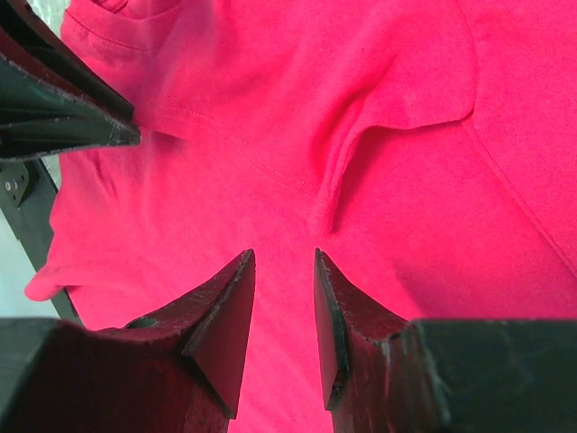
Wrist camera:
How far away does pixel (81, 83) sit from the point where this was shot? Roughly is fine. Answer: roughly 21 centimetres
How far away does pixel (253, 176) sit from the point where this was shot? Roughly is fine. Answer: roughly 22 centimetres
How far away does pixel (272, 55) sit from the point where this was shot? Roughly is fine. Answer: roughly 19 centimetres
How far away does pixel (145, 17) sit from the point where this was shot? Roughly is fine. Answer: roughly 24 centimetres
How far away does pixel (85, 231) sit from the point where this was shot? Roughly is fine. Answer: roughly 35 centimetres
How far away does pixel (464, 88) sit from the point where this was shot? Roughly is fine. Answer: roughly 15 centimetres
